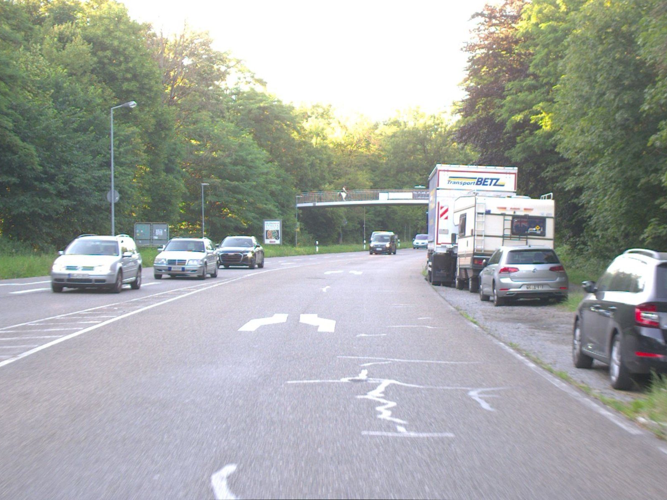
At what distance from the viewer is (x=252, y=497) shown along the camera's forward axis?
8.36 metres

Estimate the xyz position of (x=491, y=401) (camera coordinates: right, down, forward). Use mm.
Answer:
(1479, 1407, 13396)

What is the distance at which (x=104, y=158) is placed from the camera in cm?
7133

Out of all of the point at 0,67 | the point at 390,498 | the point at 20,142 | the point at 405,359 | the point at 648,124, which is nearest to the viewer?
the point at 390,498

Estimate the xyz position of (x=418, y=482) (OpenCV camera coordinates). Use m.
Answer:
(0.52, 1.43, 8.85)

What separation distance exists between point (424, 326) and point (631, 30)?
1915 centimetres

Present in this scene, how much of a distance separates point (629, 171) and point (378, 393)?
28.6 meters

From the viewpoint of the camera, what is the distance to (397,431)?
11236 mm

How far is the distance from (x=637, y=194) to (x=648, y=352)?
3108 centimetres

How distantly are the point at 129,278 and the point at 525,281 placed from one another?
1010 cm

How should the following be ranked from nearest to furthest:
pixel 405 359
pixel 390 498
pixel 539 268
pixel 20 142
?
1. pixel 390 498
2. pixel 405 359
3. pixel 539 268
4. pixel 20 142

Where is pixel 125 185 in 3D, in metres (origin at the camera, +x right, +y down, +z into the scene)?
(-11.01, -3.37, 75.40)

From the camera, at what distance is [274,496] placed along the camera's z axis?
333 inches

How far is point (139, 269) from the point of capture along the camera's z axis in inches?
1456

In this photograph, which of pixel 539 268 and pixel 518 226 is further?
pixel 518 226

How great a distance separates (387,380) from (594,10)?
34382mm

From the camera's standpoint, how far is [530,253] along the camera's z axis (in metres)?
33.5

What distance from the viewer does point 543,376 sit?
15953mm

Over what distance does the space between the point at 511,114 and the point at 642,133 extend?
640 inches

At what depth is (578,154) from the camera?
48953mm

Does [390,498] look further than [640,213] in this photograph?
No

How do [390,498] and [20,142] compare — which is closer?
[390,498]

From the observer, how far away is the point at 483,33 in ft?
201
